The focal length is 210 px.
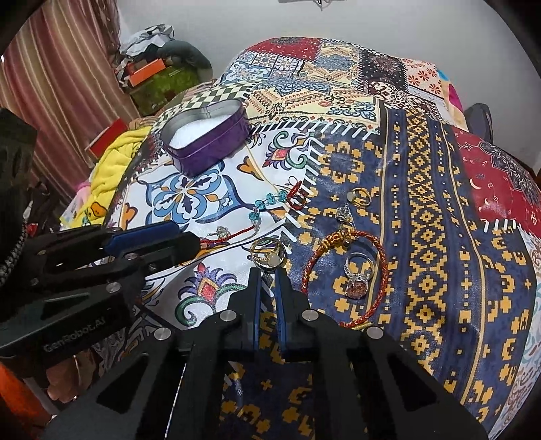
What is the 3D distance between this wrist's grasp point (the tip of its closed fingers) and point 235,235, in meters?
0.04

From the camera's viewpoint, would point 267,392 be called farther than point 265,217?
No

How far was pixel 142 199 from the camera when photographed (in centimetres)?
18.2

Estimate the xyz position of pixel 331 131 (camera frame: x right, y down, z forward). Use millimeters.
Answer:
(63, -87, 176)

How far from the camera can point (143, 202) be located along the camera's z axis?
0.585 ft

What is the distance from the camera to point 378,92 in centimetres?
39.1

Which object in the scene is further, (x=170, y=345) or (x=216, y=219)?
(x=216, y=219)

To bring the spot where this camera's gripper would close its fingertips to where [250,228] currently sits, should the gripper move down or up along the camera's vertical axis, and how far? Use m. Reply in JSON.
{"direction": "up", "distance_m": 0.033}

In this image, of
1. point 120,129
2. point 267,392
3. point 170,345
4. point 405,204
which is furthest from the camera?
point 120,129

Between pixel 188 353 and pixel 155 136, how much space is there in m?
0.31

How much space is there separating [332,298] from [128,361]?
0.11 metres

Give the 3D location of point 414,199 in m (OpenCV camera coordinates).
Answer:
(0.114, -0.018, 0.128)

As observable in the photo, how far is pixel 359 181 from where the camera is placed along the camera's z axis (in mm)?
163

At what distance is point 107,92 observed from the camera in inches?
43.71

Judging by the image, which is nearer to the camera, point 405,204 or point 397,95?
point 405,204

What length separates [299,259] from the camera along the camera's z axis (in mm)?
132

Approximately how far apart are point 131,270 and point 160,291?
1.90 inches

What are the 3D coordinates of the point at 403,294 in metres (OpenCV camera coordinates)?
(0.080, 0.041, 0.095)

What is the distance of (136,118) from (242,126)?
1.84m

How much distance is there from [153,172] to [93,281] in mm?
180

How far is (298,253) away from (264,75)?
0.57 metres

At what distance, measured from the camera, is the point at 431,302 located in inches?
3.09

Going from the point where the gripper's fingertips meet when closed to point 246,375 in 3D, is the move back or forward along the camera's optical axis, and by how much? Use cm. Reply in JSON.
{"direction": "back", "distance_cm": 3.5}

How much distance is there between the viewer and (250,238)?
0.475 feet

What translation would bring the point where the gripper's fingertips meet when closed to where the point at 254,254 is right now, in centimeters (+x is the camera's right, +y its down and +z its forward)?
(-0.8, -1.7, 0.8)

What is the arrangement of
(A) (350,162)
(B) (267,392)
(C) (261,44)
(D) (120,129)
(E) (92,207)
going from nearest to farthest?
(B) (267,392)
(A) (350,162)
(E) (92,207)
(C) (261,44)
(D) (120,129)

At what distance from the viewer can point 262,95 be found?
23.6 centimetres
